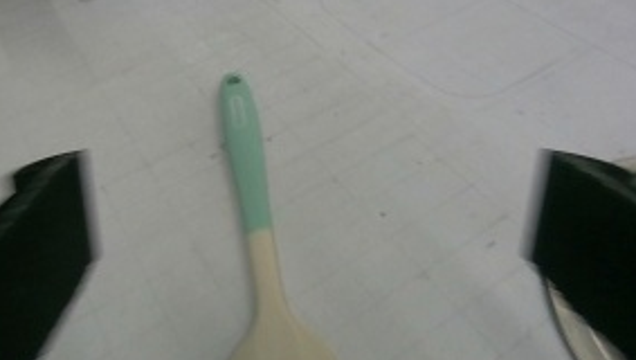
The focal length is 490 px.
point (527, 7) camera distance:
32.1 centimetres
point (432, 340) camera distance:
18.5 centimetres
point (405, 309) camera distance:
19.2 centimetres
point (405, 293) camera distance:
19.6 centimetres
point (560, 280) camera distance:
9.2 centimetres
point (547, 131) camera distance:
25.2 centimetres
